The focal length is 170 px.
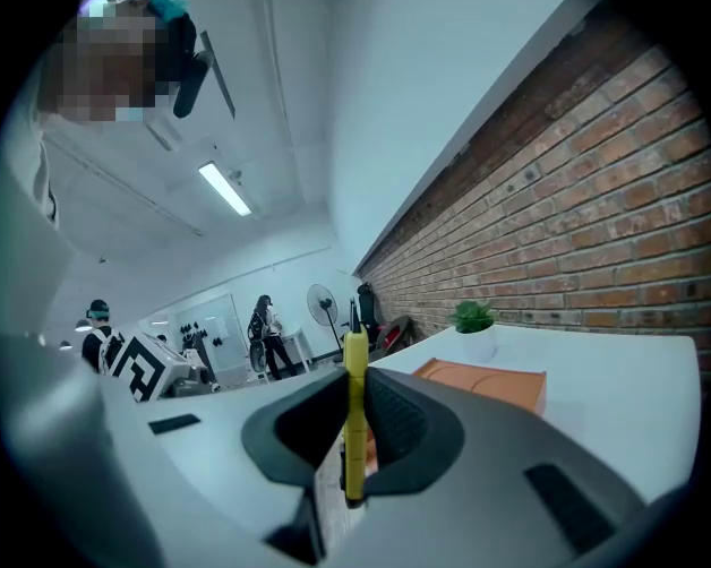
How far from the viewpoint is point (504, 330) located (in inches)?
18.50

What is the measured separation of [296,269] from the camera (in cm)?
332.8

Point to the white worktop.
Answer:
(609, 363)

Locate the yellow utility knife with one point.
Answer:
(354, 461)

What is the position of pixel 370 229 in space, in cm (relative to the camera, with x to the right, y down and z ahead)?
(13.9, -50.3, 151.9)

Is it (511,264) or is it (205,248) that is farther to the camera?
(205,248)

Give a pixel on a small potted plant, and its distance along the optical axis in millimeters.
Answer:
(473, 318), 376 millimeters

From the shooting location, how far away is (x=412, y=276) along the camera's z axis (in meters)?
1.344

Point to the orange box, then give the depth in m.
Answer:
(490,386), 0.211 m

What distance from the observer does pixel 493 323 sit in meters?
0.362

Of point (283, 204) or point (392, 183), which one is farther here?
point (283, 204)

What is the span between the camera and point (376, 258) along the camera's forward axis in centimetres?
208.3

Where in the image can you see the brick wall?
(581,212)

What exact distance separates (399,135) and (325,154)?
2.012 m

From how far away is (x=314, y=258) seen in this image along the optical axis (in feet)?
11.126

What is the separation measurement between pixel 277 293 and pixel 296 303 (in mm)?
426

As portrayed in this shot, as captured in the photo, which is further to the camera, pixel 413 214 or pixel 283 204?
pixel 283 204

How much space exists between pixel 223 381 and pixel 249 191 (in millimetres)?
3947

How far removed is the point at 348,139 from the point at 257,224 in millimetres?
2858

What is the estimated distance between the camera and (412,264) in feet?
4.234

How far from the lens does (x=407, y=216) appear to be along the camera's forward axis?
1.146m

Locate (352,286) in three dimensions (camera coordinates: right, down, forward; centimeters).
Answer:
(-5.6, 5.7, 341.0)
